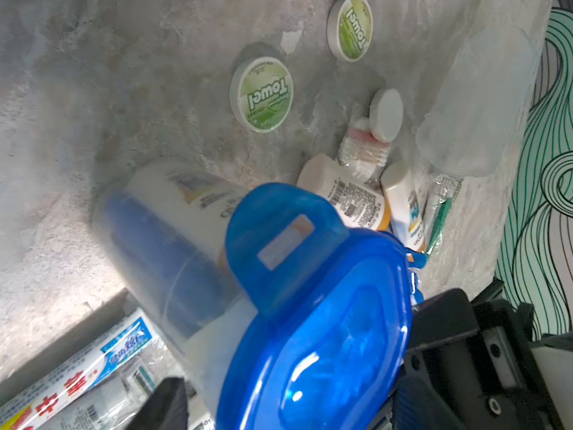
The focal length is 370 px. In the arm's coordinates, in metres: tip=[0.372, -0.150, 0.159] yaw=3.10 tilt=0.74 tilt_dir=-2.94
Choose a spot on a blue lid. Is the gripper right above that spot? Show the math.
Blue lid: at (322, 277)
Spot straight below the gripper: (269, 369)
Gap right in the image ≈ 0.020 m
Gap up in the image ≈ 0.018 m
Image right, in the arm's axes = (cos(yaw), sin(yaw)) = (cos(3.10), sin(3.10)) = (-0.999, 0.042)
Image up, in the arm's axes = (-sin(yaw), cos(yaw)) = (-0.042, -0.999)
Move = gap right × image right + gap up × image up = 0.020 × (-0.999, 0.042) + 0.018 × (-0.042, -0.999) = (-0.021, -0.017) m
Target = tip + move = (0.372, -0.150) + (-0.021, -0.017) = (0.351, -0.167) m
Distance to move = √((-0.021)² + (-0.017)²) = 0.027 m
Lined up (within 0.02 m)? 0.027 ≥ 0.02, so no
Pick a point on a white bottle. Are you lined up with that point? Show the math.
White bottle: at (359, 203)
Spot straight below the gripper: (269, 369)
Gap right in the image ≈ 0.189 m
Gap up in the image ≈ -0.037 m (as if seen from straight overhead; perspective puts the point's pixel above the landing spot)
Image right, in the arm's axes = (cos(yaw), sin(yaw)) = (cos(3.10), sin(3.10)) = (-0.999, 0.042)
Image up, in the arm's axes = (-sin(yaw), cos(yaw)) = (-0.042, -0.999)
Move = gap right × image right + gap up × image up = 0.189 × (-0.999, 0.042) + (-0.037) × (-0.042, -0.999) = (-0.187, 0.045) m
Target = tip + move = (0.372, -0.150) + (-0.187, 0.045) = (0.185, -0.105) m
Distance to move = √((-0.187)² + 0.045²) = 0.192 m
Lined up (within 0.02 m)? 0.192 ≥ 0.02, so no
